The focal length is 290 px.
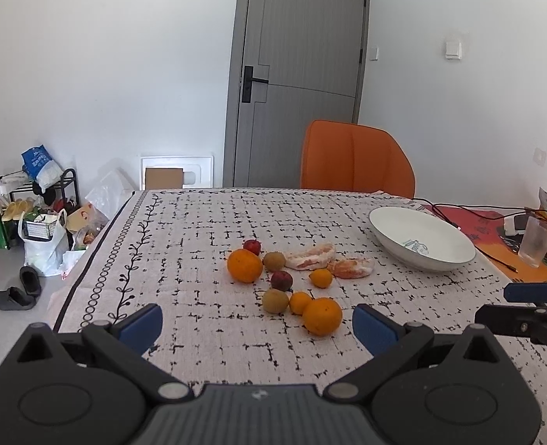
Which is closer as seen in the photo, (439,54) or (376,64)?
(439,54)

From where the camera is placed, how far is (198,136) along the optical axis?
1705mm

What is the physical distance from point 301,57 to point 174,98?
832mm

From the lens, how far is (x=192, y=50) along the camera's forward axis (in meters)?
1.469

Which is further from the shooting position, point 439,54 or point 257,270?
point 439,54

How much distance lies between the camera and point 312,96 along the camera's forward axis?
174.6 centimetres

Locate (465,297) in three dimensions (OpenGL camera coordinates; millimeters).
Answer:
(284, -105, -348)

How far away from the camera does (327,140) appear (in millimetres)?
914

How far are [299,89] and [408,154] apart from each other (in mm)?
797

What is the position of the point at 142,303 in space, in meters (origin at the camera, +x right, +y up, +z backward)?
(-0.140, -0.086, -0.280)

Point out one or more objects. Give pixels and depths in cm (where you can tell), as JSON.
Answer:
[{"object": "white empty bowl", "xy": [422, 239], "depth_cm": 49.5}, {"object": "orange chair", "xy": [356, 159], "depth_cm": 99.8}, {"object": "cable", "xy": [482, 217]}]

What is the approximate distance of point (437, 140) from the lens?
1.176 meters

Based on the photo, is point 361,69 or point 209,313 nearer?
point 209,313

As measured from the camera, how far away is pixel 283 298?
0.292 metres

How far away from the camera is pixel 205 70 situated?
1.543 metres

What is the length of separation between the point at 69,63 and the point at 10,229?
1.149 m

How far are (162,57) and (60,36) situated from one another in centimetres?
74.9

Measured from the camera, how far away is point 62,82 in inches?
51.73
